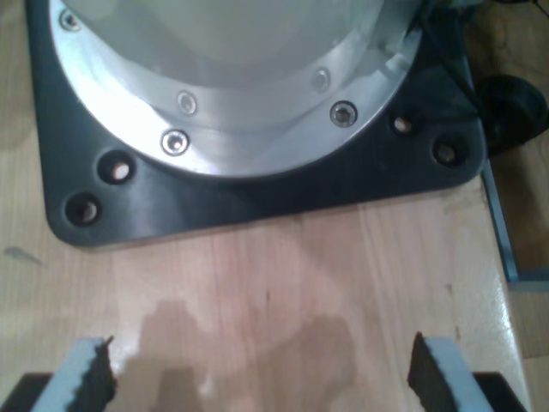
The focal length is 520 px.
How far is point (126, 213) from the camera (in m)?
0.173
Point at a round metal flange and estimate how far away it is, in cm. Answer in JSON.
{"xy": [275, 132], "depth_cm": 16.3}
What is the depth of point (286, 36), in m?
0.121
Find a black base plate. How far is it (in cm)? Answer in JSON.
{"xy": [383, 163], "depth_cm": 17.3}
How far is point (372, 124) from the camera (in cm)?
17.4
